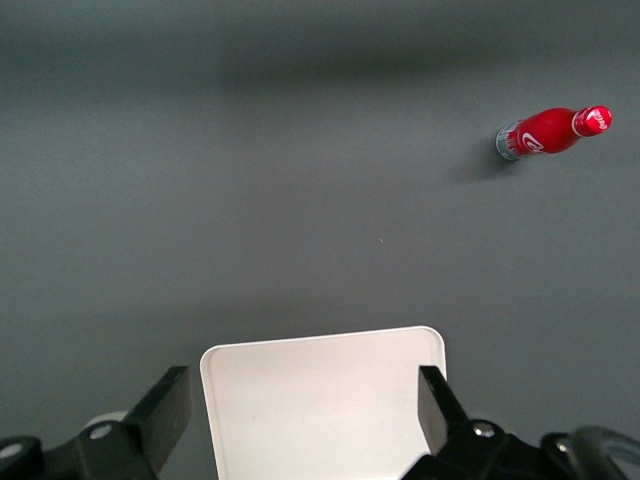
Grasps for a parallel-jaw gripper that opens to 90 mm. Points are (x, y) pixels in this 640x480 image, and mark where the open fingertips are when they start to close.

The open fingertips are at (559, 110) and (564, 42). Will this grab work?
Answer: No

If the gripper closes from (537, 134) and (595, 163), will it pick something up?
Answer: No

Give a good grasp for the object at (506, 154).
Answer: [[572, 154], [577, 95]]

